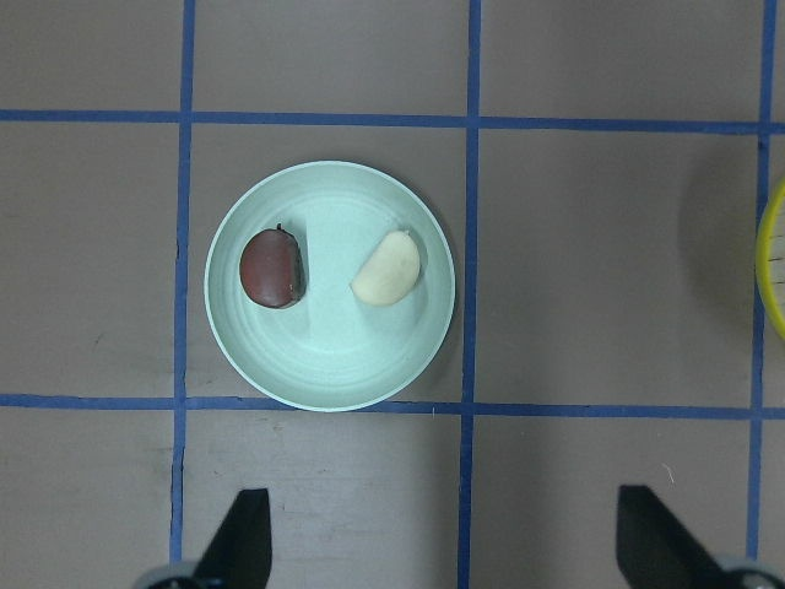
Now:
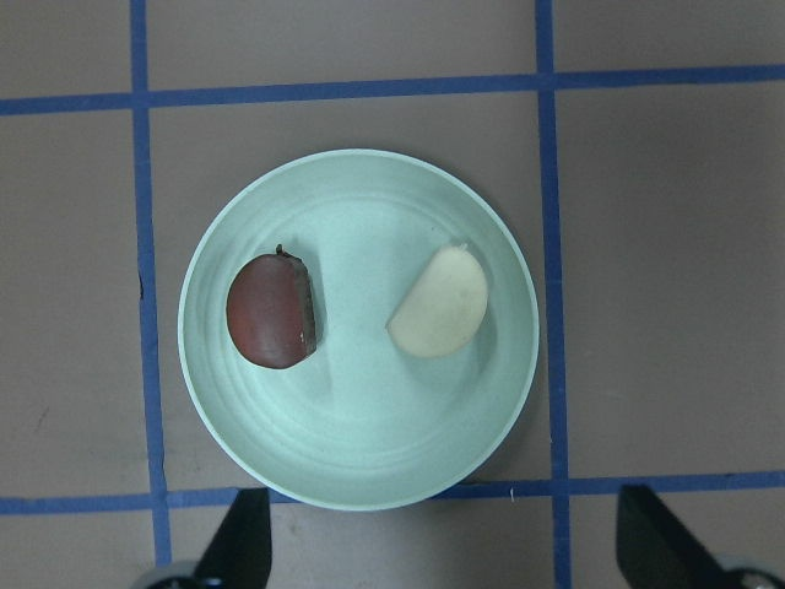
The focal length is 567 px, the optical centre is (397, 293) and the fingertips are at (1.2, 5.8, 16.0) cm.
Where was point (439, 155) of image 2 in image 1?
[395, 169]
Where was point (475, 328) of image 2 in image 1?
[409, 287]
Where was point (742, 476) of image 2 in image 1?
[595, 408]
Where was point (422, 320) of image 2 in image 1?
[373, 279]
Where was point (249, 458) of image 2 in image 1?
[248, 371]
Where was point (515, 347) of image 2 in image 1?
[439, 305]
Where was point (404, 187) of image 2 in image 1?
[368, 189]
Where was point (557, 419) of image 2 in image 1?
[468, 359]
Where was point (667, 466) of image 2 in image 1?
[544, 398]
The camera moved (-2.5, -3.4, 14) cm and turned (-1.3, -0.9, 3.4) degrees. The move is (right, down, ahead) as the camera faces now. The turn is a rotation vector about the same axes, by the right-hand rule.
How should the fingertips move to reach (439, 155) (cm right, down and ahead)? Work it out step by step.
Same point in image 1: (395, 169)
Lens distortion: small
With the camera's turn undone = (395, 169) rotated by (1.3, 0.9, -3.4) degrees = (396, 156)
Parallax in x = 396 - 439 = -43 px
Pixels from centre = 396 - 397 = -1 px
Depth = (focal length * move right - pixels from centre * move ahead) / parallax = (567 * (-2.5) - (-1) * 14) / (-43) = (-1417.5 - (-14)) / (-43) = -1403.5 / (-43) = 32.6 cm
Right of the camera = (x - centre x) * depth / focal length = (439 - 397) * 32.6 / 567 = 2.4 cm
Down from the camera = (y - centre y) * depth / focal length = (155 - 293) * 32.6 / 567 = -7.9 cm
Offset = (right, down, depth) - fingertips = (2.4, -7.9, 32.6) - (1.2, 5.8, 16.0) = (1.2, -13.7, 16.6) cm
Between the fingers? no
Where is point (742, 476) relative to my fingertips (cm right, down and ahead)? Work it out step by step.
Same point in image 1: (595, 408)
Lens distortion: small
With the camera's turn undone = (595, 408) rotated by (1.3, 0.9, -3.4) degrees = (610, 383)
Parallax in x = 610 - 742 = -132 px
Pixels from centre = 610 - 397 = 213 px
Depth = (focal length * move right - pixels from centre * move ahead) / parallax = (567 * (-2.5) - 213 * 14) / (-132) = (-1417.5 - 2982) / (-132) = -4399.5 / (-132) = 33.3 cm
Right of the camera = (x - centre x) * depth / focal length = (742 - 397) * 33.3 / 567 = 20.3 cm
Down from the camera = (y - centre y) * depth / focal length = (476 - 293) * 33.3 / 567 = 10.7 cm
Offset = (right, down, depth) - fingertips = (20.3, 10.7, 33.3) - (1.2, 5.8, 16.0) = (19.1, 4.9, 17.3) cm
Between the fingers? no
